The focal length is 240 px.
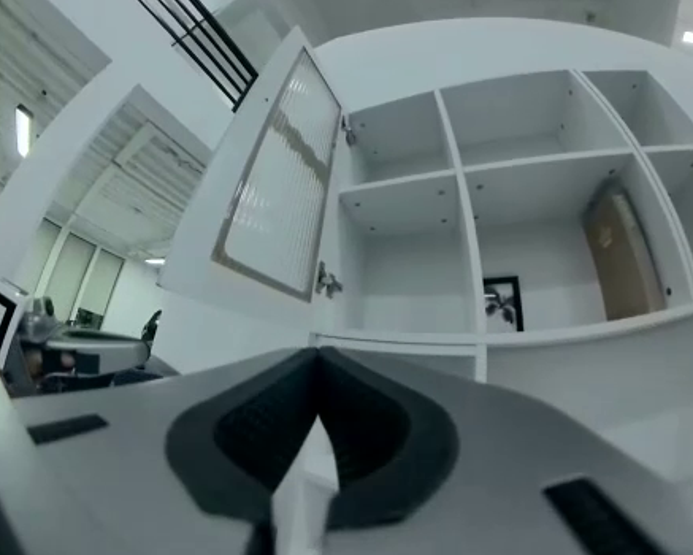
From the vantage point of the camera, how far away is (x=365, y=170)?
2.513 feet

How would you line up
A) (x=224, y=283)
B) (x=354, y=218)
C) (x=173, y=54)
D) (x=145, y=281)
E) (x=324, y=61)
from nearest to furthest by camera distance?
(x=224, y=283)
(x=354, y=218)
(x=173, y=54)
(x=324, y=61)
(x=145, y=281)

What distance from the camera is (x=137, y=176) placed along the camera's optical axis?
1824 millimetres

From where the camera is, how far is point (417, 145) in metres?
0.729

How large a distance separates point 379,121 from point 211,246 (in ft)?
2.184

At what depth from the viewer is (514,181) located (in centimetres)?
43.6

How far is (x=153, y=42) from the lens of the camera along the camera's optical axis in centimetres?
74.4

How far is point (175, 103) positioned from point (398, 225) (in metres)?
1.575

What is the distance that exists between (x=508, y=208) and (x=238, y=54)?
2.686 metres

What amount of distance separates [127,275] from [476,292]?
6.988 m

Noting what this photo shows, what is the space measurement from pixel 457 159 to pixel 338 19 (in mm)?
4634

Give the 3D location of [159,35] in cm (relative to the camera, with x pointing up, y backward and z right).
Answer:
(150.7, -75.8, -118.1)

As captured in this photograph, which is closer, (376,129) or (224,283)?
(224,283)

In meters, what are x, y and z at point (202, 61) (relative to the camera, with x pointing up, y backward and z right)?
(1.837, -1.307, -1.226)

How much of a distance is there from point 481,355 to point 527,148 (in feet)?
2.294

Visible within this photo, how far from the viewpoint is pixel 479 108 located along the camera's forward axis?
0.557 m

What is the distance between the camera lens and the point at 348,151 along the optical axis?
24.45 inches

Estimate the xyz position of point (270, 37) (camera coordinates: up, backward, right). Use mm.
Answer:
(3414, -2259, -1018)

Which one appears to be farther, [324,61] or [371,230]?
[324,61]

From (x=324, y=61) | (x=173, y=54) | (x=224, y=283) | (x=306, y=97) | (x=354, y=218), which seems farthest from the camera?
(x=324, y=61)

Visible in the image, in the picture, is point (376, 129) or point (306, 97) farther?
point (376, 129)

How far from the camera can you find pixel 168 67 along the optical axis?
903 millimetres

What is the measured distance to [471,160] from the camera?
2.239 feet
